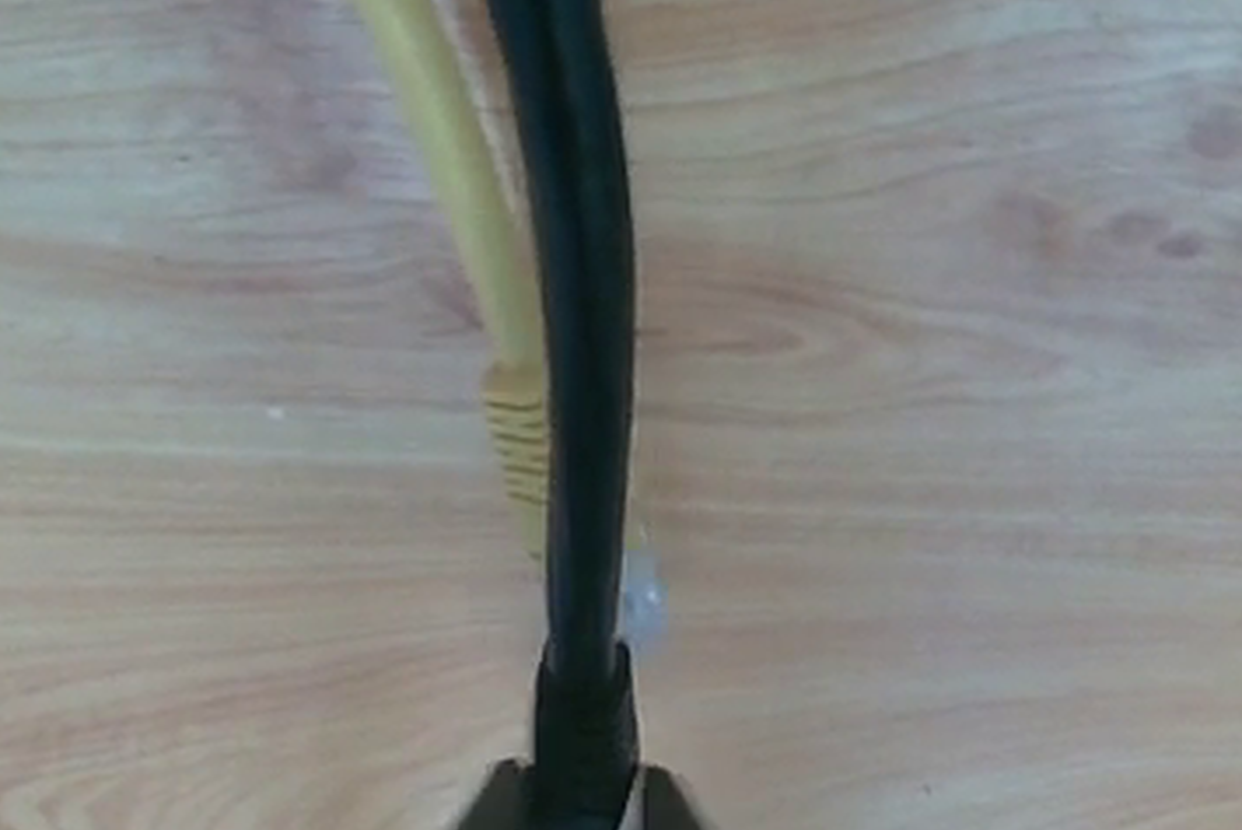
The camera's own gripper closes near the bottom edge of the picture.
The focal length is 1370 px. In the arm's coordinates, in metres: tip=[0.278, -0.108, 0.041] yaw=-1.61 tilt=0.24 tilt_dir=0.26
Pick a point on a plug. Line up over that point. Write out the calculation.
Plug: pixel (582, 730)
Going straight down, the gripper lands at: (583, 803)
Error right in the image ≈ 0.001 m
Error up in the image ≈ 0.020 m
Image right, in the arm's axes = (cos(yaw), sin(yaw)) = (cos(-1.61), sin(-1.61)) = (-0.039, -0.999)
Image up, in the arm's axes = (-sin(yaw), cos(yaw)) = (0.999, -0.039)
Move = error right · image right + error up · image up = 0.001 · (-0.039, -0.999) + 0.020 · (0.999, -0.039) = (0.020, -0.002) m
Target = tip + move = (0.278, -0.108) + (0.020, -0.002) = (0.298, -0.110) m
Distance to move = √(0.020² + (-0.002)²) = 0.02010 m
Lined up to begin with (within 0.02 m)? 0.02010 ≥ 0.02, so no
